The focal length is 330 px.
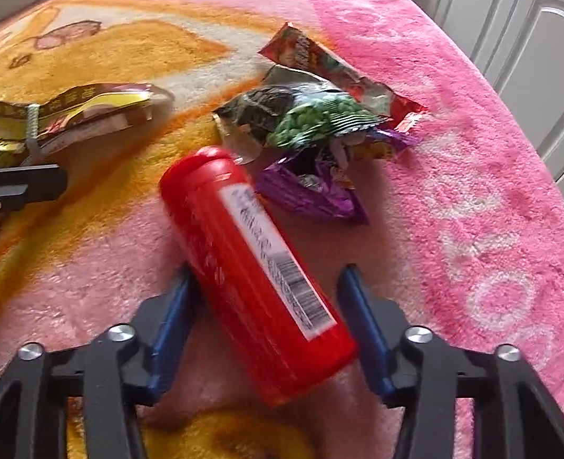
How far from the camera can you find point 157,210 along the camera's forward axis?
13.4 centimetres

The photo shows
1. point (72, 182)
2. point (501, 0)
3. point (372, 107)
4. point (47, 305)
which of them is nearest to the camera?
point (47, 305)

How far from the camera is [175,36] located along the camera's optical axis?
20.6 cm

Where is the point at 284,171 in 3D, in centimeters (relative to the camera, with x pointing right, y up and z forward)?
(0.1, 2.1, 11.8)

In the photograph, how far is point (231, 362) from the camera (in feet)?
0.35

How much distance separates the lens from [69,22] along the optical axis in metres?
0.23

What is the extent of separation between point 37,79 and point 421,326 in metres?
0.28

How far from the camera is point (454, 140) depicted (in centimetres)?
17.1

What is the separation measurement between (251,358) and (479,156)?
17.0 cm

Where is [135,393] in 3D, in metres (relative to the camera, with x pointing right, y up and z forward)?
(-0.034, -0.041, 0.065)

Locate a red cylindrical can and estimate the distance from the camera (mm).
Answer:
[252, 278], 92 mm

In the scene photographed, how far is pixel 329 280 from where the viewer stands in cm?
12.6

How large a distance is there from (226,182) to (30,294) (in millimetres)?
102

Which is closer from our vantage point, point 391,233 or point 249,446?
point 249,446

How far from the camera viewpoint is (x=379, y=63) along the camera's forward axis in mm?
203

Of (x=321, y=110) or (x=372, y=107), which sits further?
(x=372, y=107)

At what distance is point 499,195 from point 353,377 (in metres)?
0.13

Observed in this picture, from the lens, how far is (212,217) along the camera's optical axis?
0.10 meters
